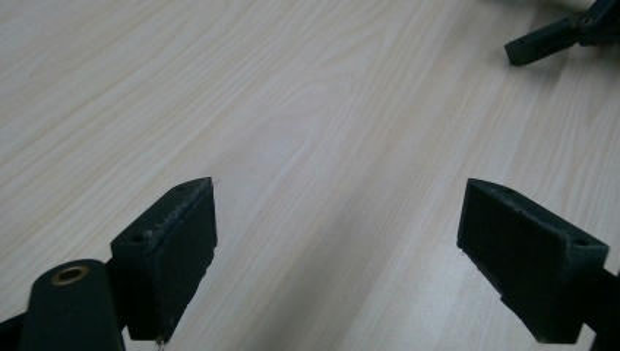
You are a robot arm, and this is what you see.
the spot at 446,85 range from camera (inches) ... 9.6
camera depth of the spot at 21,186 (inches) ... 7.4
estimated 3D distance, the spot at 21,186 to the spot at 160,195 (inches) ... 3.3
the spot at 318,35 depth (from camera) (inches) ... 10.2
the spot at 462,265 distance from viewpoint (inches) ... 7.1
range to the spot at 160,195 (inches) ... 7.5
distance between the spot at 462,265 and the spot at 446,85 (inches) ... 5.4
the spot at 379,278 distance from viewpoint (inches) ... 6.9
